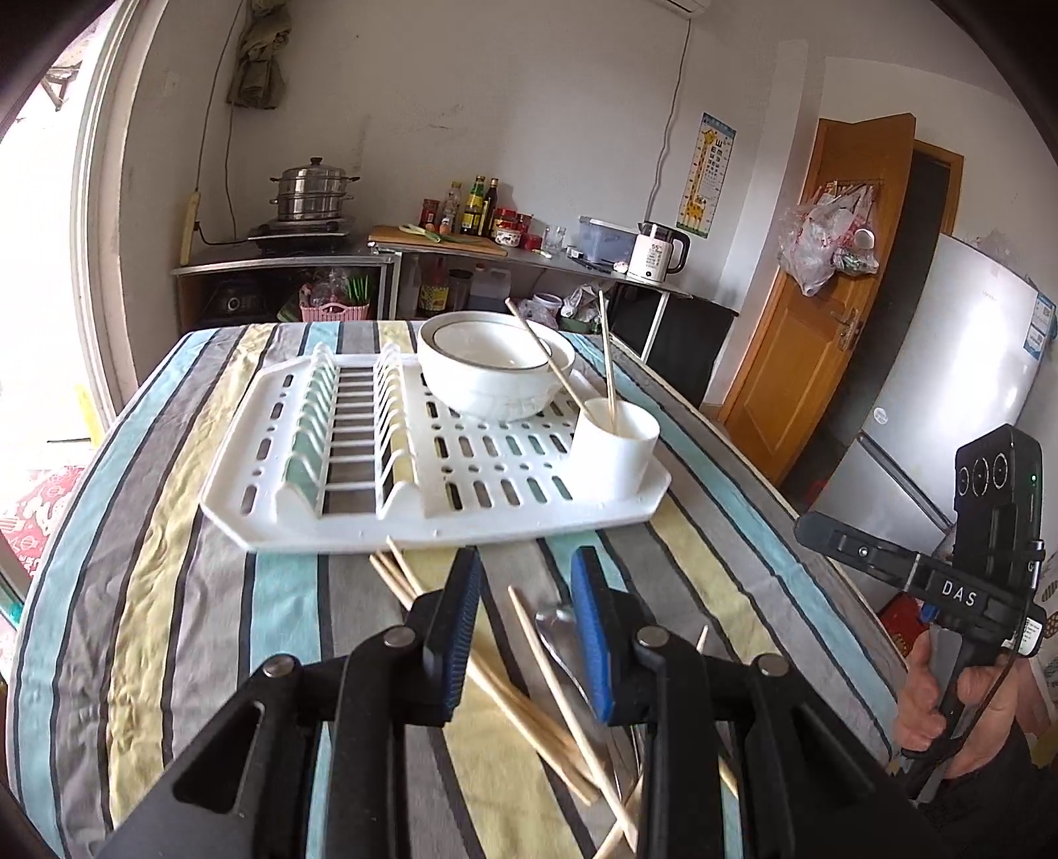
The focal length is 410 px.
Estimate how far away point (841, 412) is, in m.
2.155
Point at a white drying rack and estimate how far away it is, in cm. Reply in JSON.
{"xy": [339, 451], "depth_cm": 32.2}
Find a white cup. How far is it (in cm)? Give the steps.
Position in the image: (608, 463)
Endpoints: (572, 442), (647, 464)
Size in pixels = sqrt((647 - 572)^2 + (464 - 442)^2) = 78 px
Physical size: about 6.3 cm
Depth = focal length * physical size / size in pixels = 410 * 6.3 / 78 = 33.1 cm
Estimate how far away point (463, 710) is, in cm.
18.4
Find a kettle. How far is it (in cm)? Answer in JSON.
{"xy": [648, 266], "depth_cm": 133.3}
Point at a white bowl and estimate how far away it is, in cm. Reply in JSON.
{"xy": [483, 380], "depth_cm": 33.1}
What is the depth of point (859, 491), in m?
0.988
